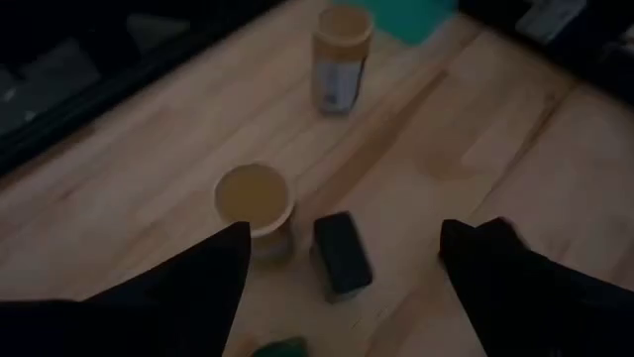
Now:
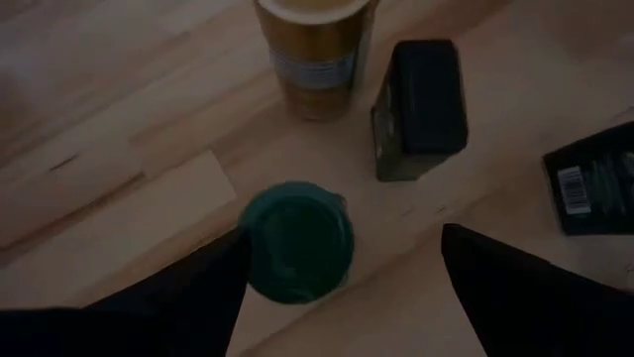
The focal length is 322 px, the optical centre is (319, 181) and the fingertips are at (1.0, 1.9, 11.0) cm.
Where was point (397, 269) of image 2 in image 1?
out of view
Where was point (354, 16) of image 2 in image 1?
[284, 222]
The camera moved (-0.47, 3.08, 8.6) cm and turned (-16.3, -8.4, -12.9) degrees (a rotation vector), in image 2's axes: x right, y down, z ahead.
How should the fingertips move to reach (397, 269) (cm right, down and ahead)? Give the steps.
Match in image 1: out of view, so can't triangulate
Depth ≈ 21.9 cm
Right of the camera = (x - centre x) * depth / focal length = (397 - 319) * 21.9 / 322 = 5.3 cm
Down from the camera = (y - centre y) * depth / focal length = (269 - 181) * 21.9 / 322 = 6.0 cm
From the fingertips = (right, down, depth) - fingertips = (5.3, 6.0, 21.9) - (1.0, 1.9, 11.0) = (4.3, 4.1, 10.9) cm
Between the fingers? no
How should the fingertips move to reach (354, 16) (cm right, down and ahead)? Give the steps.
Match in image 1: (284, 222)
Lens distortion: small
Corrected for the turn = (284, 222) rotated by (16.3, 8.4, 12.9) degrees = (333, 127)
Shift in y = 127 - 16 = 111 px
Pixels from centre = 127 - 181 = -54 px
Depth = (focal length * move down - pixels from centre * move ahead) / shift = (322 * 3.08 - (-54) * 8.6) / 111 = (991.76 - (-464.4)) / 111 = 1456.16 / 111 = 13.1 cm
Right of the camera = (x - centre x) * depth / focal length = (354 - 319) * 13.1 / 322 = 1.4 cm
Down from the camera = (y - centre y) * depth / focal length = (16 - 181) * 13.1 / 322 = -6.7 cm
From the fingertips = (right, down, depth) - fingertips = (1.4, -6.7, 13.1) - (1.0, 1.9, 11.0) = (0.4, -8.6, 2.1) cm
Between the fingers? no
